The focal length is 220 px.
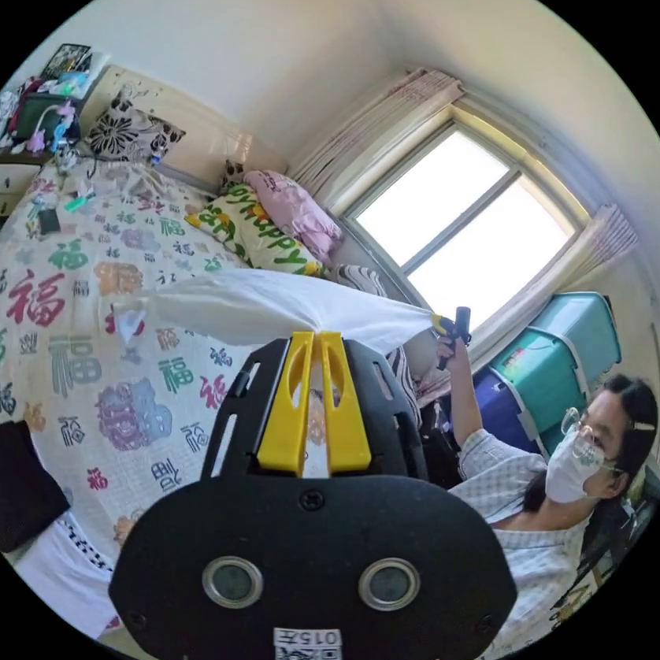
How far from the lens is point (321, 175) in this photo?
193.0 cm

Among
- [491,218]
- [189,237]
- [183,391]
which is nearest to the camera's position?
[183,391]

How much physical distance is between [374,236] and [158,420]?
227.6 cm

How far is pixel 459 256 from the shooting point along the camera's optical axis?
1.75 meters

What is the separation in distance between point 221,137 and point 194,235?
4.054 feet

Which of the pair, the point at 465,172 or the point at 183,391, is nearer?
the point at 183,391

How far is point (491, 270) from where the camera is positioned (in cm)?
160.2

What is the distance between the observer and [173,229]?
1054mm

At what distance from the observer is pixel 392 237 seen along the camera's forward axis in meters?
2.07

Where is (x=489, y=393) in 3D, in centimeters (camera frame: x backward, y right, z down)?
(-100.4, 87.4, 34.6)

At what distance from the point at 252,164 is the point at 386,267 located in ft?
5.85

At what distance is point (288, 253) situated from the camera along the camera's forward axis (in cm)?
149.4

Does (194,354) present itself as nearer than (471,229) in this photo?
Yes

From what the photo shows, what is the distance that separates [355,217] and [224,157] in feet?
4.94

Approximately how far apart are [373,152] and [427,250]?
42.17 inches

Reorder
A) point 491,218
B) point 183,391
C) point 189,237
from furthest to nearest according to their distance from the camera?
point 491,218, point 189,237, point 183,391

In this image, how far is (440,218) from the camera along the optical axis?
1801 mm

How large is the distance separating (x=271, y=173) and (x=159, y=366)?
1.82 m

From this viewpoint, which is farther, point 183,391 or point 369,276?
point 369,276

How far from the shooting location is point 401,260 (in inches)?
80.20

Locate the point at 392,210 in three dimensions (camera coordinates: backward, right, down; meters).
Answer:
(-2.043, 0.657, -1.225)

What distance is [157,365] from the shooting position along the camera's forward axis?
59.3 centimetres

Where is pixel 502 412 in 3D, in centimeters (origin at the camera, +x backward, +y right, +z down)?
(-84.8, 84.8, 40.2)
